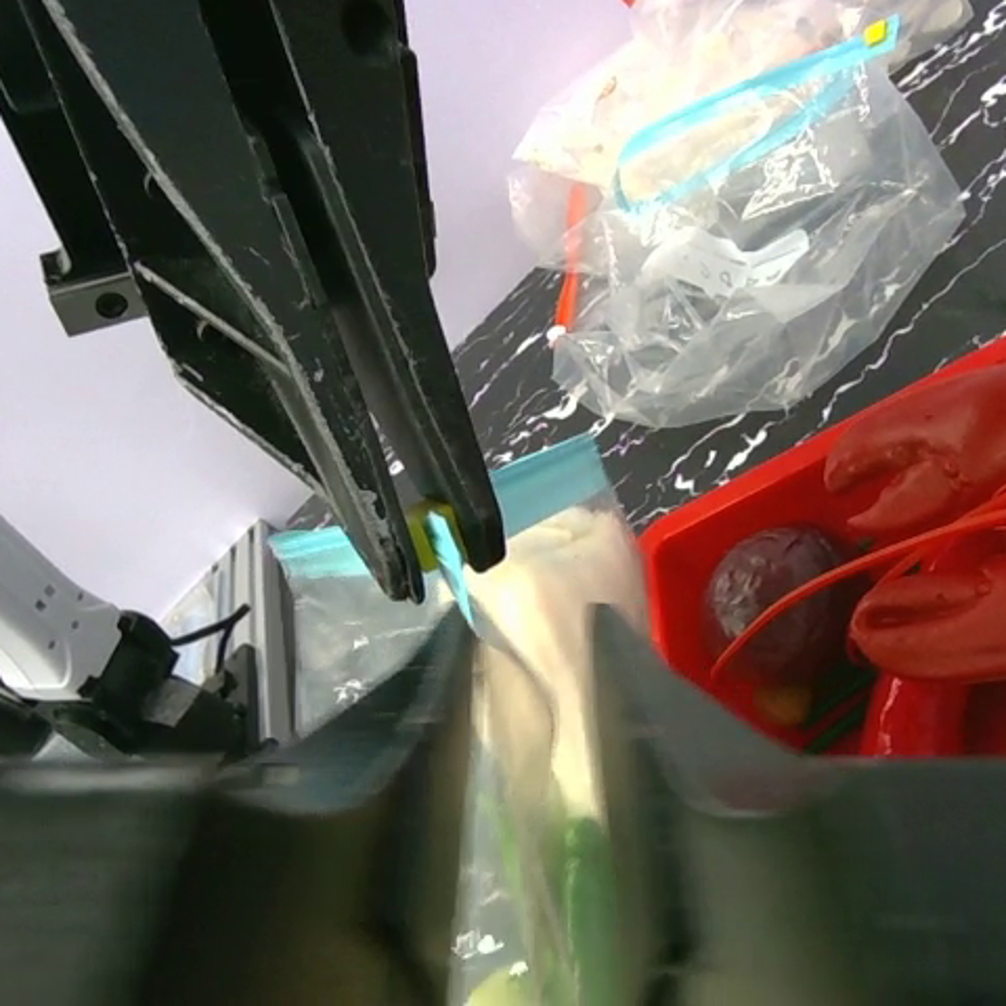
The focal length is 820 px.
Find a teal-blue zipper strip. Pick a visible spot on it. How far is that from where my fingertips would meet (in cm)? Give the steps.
Where the fingertips would meet: at (533, 619), depth: about 14.9 cm
Teal-blue zipper strip: at (849, 53), depth: about 42.3 cm
Ahead = object depth - fingertip depth = 42.3 - 14.9 = 27.4 cm
Right of the fingertips: about 16.2 cm
Down from the fingertips: about -25.8 cm
Distance = sqrt(ahead^2 + right^2 + down^2) = sqrt(27.4^2 + 16.2^2 + (-25.8)^2) = 41.0 cm
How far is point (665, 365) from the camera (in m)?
0.49
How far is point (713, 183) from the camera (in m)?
0.50
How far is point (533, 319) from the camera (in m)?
0.72
